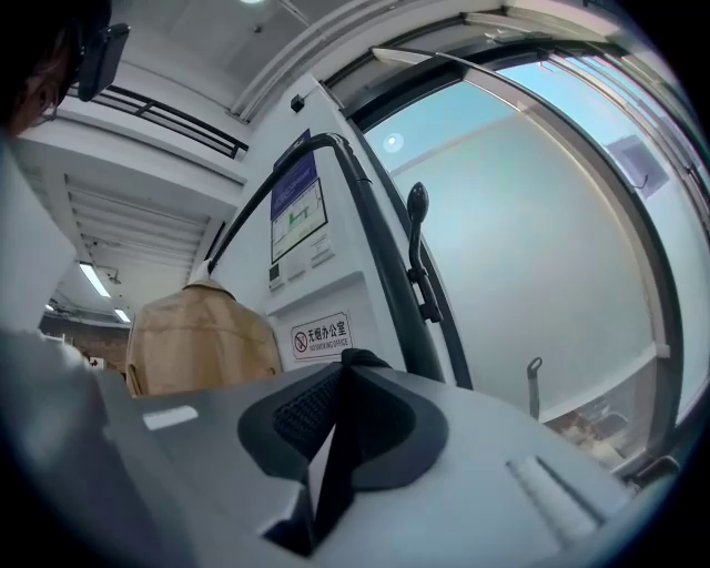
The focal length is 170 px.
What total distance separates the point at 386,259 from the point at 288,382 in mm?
107

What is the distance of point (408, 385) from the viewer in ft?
0.255

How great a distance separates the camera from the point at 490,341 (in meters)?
0.455

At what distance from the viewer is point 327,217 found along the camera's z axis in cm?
46.8

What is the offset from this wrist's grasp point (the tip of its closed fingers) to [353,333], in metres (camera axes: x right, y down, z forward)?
(0.007, 0.082, 0.307)

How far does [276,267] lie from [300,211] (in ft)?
0.722

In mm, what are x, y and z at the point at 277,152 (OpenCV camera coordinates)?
(-490, -832, 878)

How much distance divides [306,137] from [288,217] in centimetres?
48.1

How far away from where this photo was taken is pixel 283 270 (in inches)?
21.77

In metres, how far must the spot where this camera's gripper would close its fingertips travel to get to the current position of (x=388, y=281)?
0.065

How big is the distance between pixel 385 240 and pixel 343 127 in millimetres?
813

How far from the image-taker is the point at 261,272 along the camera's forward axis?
0.662 metres

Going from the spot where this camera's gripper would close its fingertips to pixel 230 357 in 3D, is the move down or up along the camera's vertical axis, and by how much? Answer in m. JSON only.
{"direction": "down", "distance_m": 0.198}

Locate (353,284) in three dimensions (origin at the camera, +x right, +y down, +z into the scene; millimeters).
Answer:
(0, 11, 421)

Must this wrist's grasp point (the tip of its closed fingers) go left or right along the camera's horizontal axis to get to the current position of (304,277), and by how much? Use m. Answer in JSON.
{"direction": "left", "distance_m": 0.138}

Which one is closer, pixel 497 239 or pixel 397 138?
pixel 497 239

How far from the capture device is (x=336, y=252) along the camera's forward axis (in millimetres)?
427

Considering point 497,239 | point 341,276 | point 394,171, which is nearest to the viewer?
point 341,276

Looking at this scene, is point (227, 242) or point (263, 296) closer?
point (227, 242)

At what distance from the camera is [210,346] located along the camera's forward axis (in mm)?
425

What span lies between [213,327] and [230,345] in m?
0.084

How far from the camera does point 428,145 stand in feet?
2.342

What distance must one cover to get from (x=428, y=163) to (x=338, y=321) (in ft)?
2.797

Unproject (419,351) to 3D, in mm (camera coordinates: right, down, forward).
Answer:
(45, 48, 105)

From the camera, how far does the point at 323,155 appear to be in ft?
1.790

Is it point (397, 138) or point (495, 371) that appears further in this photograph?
point (397, 138)

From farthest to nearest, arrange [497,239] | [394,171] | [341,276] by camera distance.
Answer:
[394,171]
[497,239]
[341,276]
